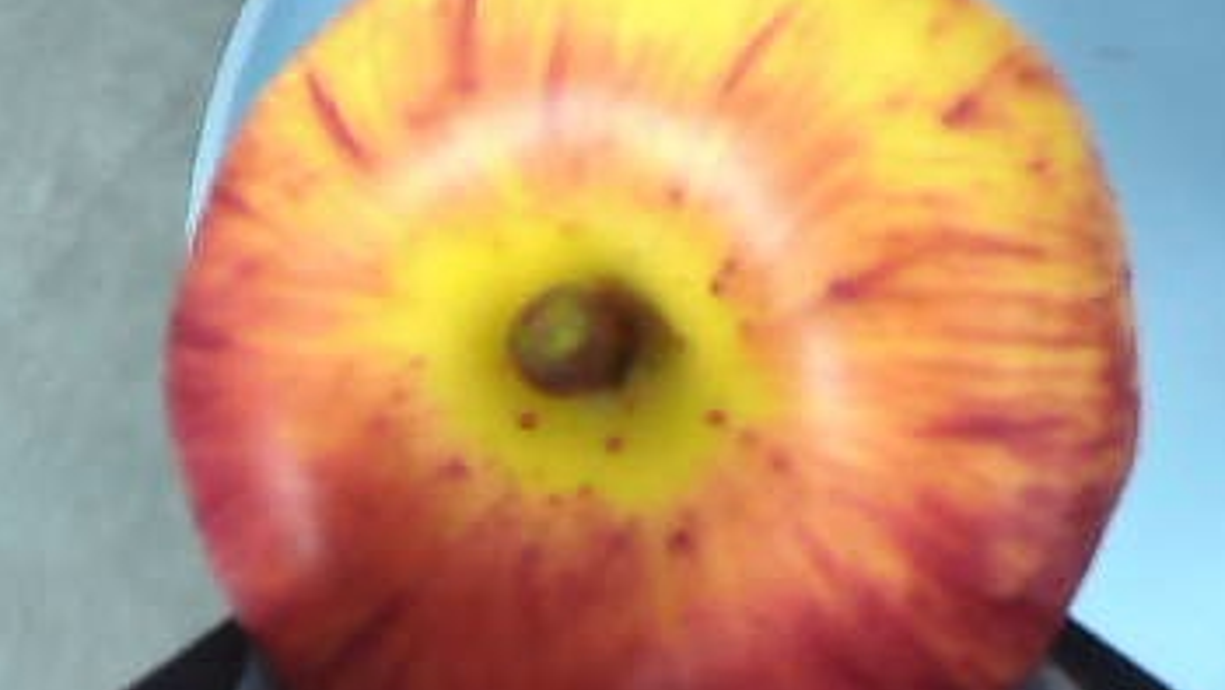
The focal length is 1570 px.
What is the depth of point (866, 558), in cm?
9.6
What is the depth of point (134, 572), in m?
0.272
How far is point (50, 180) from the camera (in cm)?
27.4
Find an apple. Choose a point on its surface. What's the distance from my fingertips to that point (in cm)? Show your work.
Where the fingertips would meet: at (660, 625), depth ≈ 13.4 cm
Apple: at (652, 380), depth ≈ 10.0 cm
Forward = object depth − fingertip depth = 10.0 − 13.4 = -3.4 cm
Right of the fingertips ≈ 0.0 cm
Down from the fingertips ≈ -2.2 cm
Total distance = √(forward² + right² + down²) = √((-3.4)² + 0.0² + (-2.2)²) = 4.0 cm
